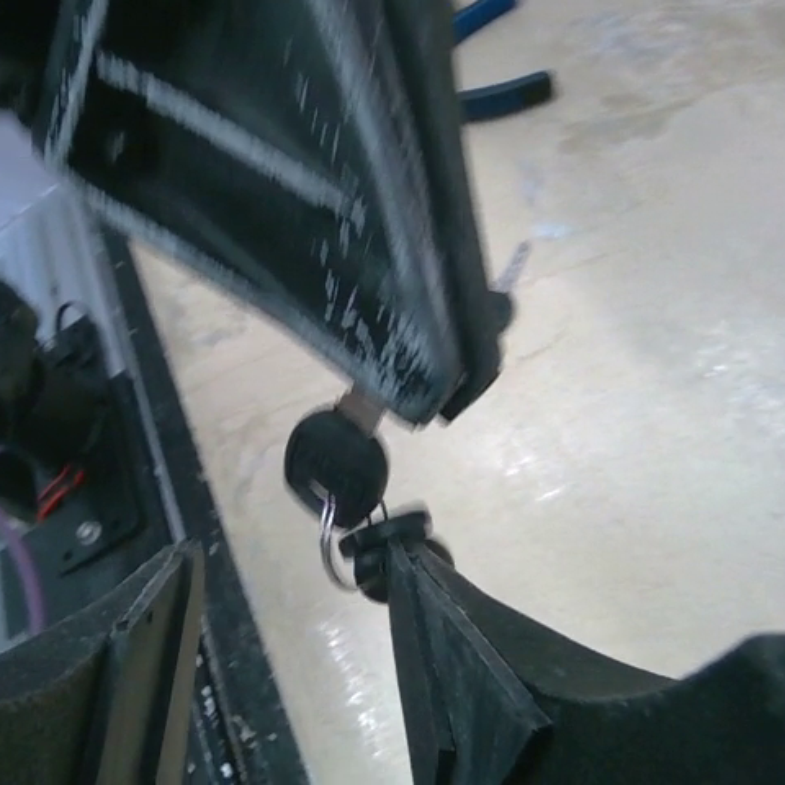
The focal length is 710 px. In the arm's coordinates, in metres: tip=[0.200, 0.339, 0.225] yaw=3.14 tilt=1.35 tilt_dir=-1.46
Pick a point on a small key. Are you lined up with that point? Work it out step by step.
Small key: at (334, 457)
Going straight down, the gripper lands at: (517, 722)
Error right in the picture ≈ 0.016 m (measured in the arm's xy plane; from this camera angle, the point appears left of the landing spot)
Error up in the picture ≈ 0.017 m
Picture right, in the arm's axes = (cos(yaw), sin(yaw)) = (cos(3.14), sin(3.14)) = (-1.000, 0.002)
Picture up, in the arm's axes = (-sin(yaw), cos(yaw)) = (-0.002, -1.000)
Move = error right × picture right + error up × picture up = 0.016 × (-1.000, 0.002) + 0.017 × (-0.002, -1.000) = (-0.016, -0.017) m
New position = tip + move = (0.200, 0.339) + (-0.016, -0.017) = (0.184, 0.322) m
Length of the move = √((-0.016)² + (-0.017)²) = 0.023 m
Lined up (within 0.02 m)? 0.023 ≥ 0.02, so no
